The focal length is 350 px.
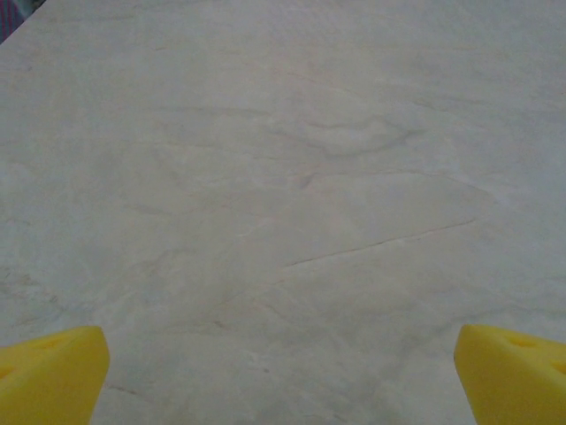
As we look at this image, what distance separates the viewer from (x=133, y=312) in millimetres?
152

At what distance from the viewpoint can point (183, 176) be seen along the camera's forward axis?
0.197 m

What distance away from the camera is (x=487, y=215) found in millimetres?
179

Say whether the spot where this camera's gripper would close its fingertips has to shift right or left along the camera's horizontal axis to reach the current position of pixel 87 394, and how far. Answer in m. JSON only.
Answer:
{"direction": "left", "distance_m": 0.048}

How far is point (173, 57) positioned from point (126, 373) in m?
0.226

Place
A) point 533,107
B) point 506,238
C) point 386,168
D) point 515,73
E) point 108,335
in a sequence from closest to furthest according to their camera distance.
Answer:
point 108,335 < point 506,238 < point 386,168 < point 533,107 < point 515,73

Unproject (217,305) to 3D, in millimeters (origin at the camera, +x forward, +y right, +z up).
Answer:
(153, -26, -41)

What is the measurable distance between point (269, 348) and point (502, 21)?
1.076 feet

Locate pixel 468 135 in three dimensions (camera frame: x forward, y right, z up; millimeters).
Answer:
(213, 118, 48)

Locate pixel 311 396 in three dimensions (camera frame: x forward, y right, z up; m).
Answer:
(0.132, 0.013, -0.070)

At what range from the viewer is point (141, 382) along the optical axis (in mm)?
136

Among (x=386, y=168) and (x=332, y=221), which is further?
(x=386, y=168)

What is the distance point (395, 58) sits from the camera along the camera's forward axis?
10.29 inches

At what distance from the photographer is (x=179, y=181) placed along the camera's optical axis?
19.5 centimetres

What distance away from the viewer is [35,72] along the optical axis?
0.850 ft

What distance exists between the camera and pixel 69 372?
7.8 centimetres

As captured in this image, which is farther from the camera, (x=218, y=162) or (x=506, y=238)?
(x=218, y=162)

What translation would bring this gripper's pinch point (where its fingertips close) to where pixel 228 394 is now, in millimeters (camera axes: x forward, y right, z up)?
(40, -20, -34)

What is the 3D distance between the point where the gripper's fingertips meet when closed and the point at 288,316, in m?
0.058

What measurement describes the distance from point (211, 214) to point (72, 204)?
77mm

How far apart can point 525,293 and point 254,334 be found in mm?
123

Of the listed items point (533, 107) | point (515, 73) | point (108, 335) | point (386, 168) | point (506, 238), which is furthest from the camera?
point (515, 73)

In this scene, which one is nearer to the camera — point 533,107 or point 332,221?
point 332,221

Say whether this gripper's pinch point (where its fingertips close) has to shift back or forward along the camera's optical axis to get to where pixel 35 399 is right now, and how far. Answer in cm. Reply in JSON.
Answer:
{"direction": "back", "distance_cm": 2.5}

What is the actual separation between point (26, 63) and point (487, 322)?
350 millimetres

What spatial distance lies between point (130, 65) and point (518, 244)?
0.280m

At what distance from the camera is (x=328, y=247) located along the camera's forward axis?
0.556 feet
